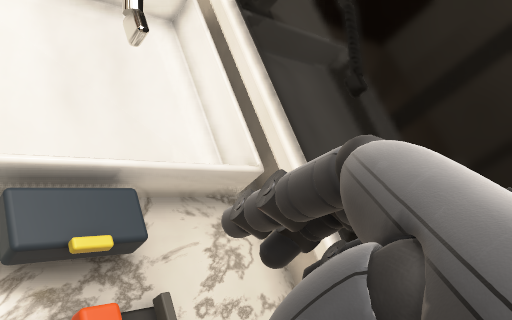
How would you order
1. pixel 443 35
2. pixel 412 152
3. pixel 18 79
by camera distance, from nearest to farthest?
pixel 412 152 < pixel 443 35 < pixel 18 79

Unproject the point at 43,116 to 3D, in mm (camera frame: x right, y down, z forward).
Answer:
(-320, -66, 718)

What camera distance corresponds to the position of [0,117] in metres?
0.673

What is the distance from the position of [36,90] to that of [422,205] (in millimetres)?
754

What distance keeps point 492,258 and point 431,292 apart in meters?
0.011

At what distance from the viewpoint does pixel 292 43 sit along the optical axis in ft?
2.715

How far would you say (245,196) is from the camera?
19.9cm

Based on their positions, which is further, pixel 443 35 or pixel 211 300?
pixel 211 300

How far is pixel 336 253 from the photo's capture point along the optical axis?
8.20 inches

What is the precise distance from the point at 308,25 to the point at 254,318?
49.0 centimetres

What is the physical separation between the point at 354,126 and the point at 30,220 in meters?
0.461

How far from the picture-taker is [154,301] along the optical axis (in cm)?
64.2

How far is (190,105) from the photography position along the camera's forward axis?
3.098 feet

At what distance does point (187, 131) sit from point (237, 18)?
0.790 feet

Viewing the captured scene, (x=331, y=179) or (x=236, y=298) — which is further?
(x=236, y=298)

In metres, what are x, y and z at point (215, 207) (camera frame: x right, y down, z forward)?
(-0.071, 0.084, 0.841)

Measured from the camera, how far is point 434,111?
63.4 cm

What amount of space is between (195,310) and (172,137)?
1.031 feet

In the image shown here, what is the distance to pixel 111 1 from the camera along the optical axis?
95.2cm

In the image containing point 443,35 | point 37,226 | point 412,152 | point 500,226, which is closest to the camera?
point 500,226

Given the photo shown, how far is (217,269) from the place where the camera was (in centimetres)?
76.9

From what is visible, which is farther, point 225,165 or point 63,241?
point 225,165

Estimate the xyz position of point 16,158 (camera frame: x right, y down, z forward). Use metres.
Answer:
(-0.281, -0.002, 0.559)
